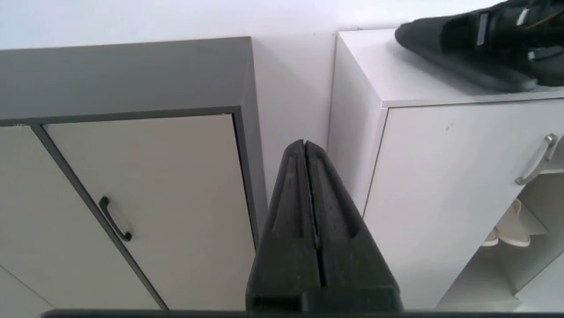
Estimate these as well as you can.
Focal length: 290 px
camera to the grey cabinet seen at <132, 88> distance pls
Use a full sentence.
The grey cabinet seen at <132, 88> lies at roughly 15.3 inches from the camera.
camera to pixel <547, 119> distance pls
Use a full sentence.
Pixel <547, 119> lies at roughly 14.2 inches from the camera.
camera to pixel <401, 262> distance pls
Use a full sentence.
Pixel <401, 262> lies at roughly 22.7 inches from the camera.
camera to pixel <192, 95> distance pls
Use a full sentence.
Pixel <192, 95> lies at roughly 14.4 inches from the camera.
